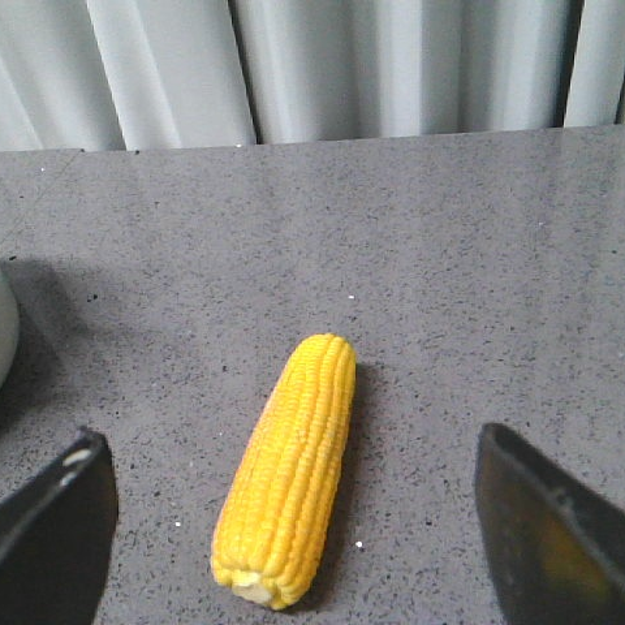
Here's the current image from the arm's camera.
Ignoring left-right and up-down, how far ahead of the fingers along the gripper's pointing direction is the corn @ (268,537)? about 12.7 centimetres
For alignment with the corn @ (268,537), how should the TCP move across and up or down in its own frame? 0.8 centimetres left, 12.5 centimetres down
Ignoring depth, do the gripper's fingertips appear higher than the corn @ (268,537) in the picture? yes
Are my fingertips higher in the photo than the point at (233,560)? yes
